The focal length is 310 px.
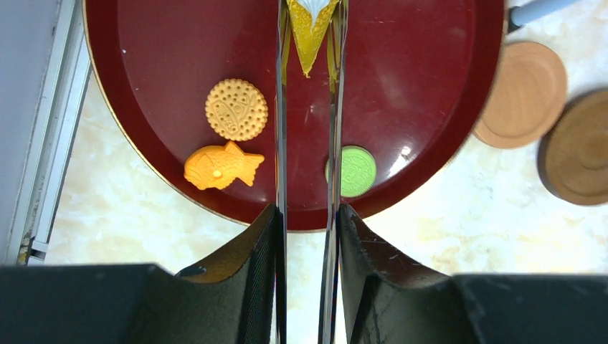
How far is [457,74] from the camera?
25.7 centimetres

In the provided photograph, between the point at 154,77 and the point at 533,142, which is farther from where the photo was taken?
the point at 533,142

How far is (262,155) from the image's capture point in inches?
10.21

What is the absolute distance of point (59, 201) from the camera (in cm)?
26.7

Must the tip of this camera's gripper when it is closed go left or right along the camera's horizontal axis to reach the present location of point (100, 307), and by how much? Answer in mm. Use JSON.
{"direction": "left", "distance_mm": 21}

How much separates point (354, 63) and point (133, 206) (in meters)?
0.23

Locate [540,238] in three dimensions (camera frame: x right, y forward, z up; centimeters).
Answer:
(23.6, 31.2, -6.8)

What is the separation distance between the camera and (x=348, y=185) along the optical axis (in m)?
0.27

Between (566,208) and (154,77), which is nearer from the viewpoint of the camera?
(154,77)

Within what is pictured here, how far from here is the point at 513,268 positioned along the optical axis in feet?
1.05

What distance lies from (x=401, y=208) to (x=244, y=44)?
199mm

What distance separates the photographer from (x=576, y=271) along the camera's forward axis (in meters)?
0.33

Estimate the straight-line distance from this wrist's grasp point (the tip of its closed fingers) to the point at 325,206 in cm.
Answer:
13.0

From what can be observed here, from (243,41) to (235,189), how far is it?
4.76 inches

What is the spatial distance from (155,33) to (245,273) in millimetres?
232

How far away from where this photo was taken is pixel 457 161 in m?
0.28

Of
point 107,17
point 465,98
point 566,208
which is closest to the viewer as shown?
point 107,17

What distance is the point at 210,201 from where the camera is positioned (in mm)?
254

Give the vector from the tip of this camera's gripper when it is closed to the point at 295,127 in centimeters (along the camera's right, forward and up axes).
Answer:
(-1.2, 11.0, 5.7)

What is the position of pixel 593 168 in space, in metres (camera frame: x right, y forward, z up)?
(0.266, 0.287, 0.003)

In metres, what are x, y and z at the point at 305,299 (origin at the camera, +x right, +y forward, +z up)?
(-0.004, 0.312, -0.129)

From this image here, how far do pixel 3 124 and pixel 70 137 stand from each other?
5.6 centimetres

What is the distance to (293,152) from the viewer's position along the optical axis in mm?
266

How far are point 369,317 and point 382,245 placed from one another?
0.104 feet

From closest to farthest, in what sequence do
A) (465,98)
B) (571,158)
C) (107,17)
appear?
(107,17), (465,98), (571,158)

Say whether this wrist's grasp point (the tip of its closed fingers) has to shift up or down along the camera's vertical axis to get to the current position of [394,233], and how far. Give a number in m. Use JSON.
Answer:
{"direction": "down", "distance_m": 0.041}

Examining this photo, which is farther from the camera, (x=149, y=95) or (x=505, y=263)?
(x=505, y=263)
